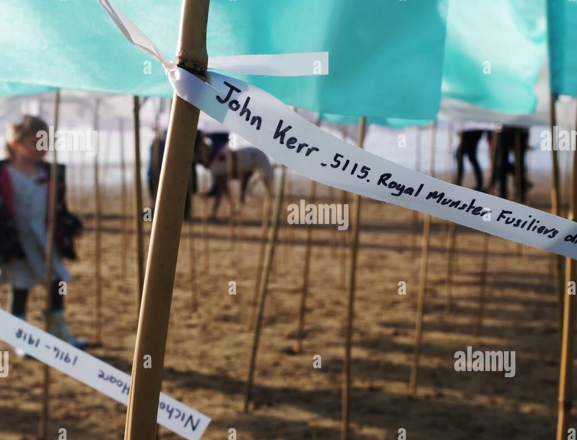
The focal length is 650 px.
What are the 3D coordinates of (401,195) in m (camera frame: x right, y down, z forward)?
(0.21, -0.04, 1.20)

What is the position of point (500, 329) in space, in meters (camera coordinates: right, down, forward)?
(1.85, 0.95, 5.60)

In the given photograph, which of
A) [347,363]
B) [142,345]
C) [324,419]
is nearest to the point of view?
[142,345]

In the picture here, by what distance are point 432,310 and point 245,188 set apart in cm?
770

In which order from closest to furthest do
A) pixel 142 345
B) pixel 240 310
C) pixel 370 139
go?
pixel 142 345 < pixel 240 310 < pixel 370 139

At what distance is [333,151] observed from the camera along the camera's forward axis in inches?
46.3

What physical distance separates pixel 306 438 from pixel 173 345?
1971 mm

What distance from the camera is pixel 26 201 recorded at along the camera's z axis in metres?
4.56

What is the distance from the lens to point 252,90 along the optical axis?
116 cm

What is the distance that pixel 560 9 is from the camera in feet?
6.56

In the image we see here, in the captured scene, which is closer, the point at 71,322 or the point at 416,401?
the point at 416,401

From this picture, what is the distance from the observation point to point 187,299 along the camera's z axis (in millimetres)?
6682

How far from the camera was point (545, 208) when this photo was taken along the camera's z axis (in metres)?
15.3

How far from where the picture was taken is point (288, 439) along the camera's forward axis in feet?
11.3

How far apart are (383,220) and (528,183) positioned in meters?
3.12

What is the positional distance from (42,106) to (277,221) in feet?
16.3

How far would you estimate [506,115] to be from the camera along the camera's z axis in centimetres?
501

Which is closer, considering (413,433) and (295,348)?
(413,433)

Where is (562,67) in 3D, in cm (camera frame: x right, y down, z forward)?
(87, -49, 207)

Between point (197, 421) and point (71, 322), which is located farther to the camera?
point (71, 322)

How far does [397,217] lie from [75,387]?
33.4 feet

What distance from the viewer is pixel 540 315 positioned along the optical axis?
6.05m

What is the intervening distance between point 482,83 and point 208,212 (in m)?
11.2
